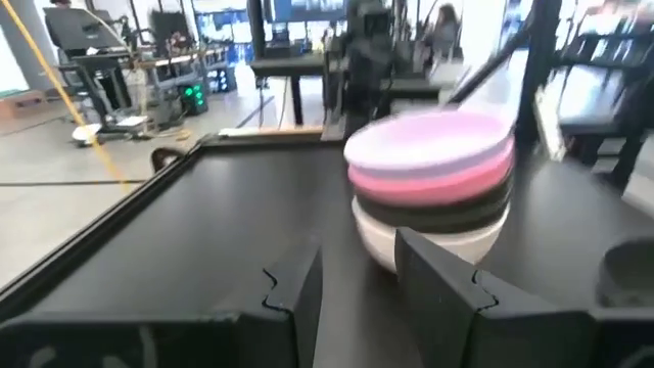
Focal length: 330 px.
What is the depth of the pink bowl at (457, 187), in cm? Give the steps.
Real size ≈ 12.2 cm
Opposite edges: (360, 191), (511, 166)
Apparent size = √((511 − 360)² + (191 − 166)²) = 153 px
Distance = focal length × real size / apparent size = 330 × 12.2 / 153 = 26.3 cm
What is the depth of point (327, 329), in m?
0.299
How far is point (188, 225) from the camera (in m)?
0.478
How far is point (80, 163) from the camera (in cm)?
323.6
